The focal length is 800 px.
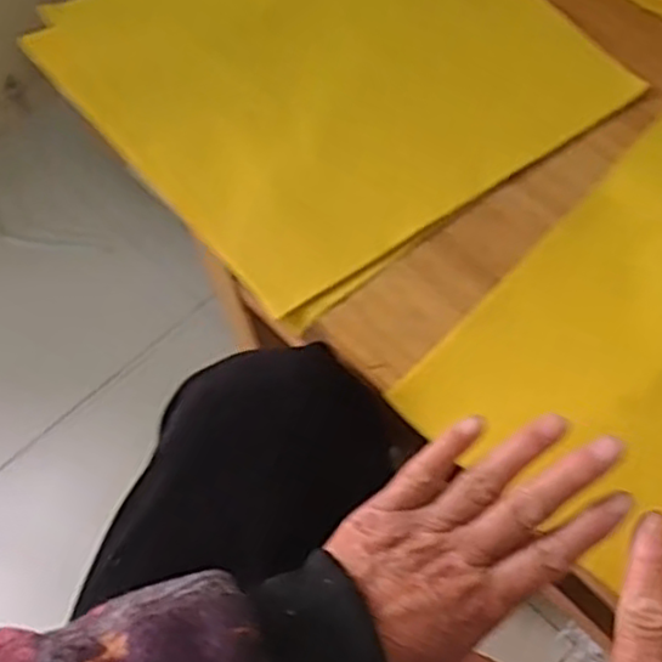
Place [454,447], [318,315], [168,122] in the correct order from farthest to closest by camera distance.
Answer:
1. [168,122]
2. [318,315]
3. [454,447]

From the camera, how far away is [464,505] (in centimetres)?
33.3

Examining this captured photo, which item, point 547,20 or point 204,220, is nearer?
point 204,220

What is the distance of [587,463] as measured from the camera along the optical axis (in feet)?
1.061

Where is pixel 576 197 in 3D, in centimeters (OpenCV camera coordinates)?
(15.4, -8.4, 49.8)

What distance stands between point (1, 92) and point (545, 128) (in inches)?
34.31

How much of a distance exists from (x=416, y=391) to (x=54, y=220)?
0.919 m

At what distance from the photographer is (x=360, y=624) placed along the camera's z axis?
310 mm

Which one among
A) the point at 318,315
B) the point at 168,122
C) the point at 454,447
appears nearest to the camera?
the point at 454,447

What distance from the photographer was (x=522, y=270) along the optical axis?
0.471m

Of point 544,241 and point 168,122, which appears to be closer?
point 544,241

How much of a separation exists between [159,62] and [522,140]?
253 mm

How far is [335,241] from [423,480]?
19.6 cm

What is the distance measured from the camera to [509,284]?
46.7 cm

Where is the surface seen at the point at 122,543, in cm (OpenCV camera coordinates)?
(-11.4, 11.7, 44.7)

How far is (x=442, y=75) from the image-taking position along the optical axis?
0.537 m

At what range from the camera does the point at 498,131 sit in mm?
523

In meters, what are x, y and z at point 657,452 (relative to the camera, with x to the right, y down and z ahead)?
(0.176, 0.065, 0.416)

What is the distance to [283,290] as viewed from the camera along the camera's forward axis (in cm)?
47.6

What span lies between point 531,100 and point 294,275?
0.663ft

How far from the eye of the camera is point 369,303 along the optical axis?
0.476m

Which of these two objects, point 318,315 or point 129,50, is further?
point 129,50

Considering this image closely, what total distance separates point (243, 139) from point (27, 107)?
75.1cm
